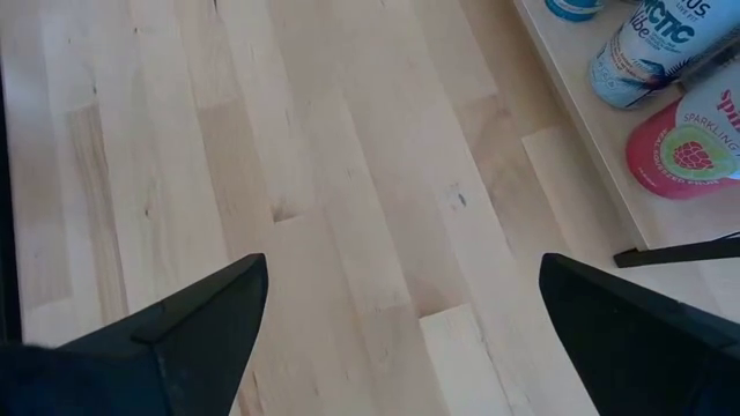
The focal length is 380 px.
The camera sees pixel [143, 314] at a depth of 7 cm.
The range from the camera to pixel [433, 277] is 32 cm.
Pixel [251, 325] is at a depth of 9 cm.
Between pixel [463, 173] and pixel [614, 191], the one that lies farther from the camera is pixel [463, 173].
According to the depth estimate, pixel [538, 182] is 33 cm from the camera.
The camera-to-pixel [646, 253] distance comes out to 28 cm.
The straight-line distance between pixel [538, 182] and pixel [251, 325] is 30 cm.
